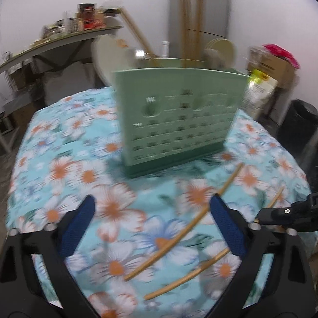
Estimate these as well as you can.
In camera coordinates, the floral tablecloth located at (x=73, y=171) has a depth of 0.187 m.
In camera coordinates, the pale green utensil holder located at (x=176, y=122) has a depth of 0.172 m.
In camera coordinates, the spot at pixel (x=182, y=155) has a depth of 0.222 m.
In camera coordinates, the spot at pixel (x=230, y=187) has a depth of 0.203 m.
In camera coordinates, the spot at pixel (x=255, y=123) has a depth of 0.319 m.
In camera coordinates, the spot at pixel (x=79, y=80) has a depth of 1.154 m.
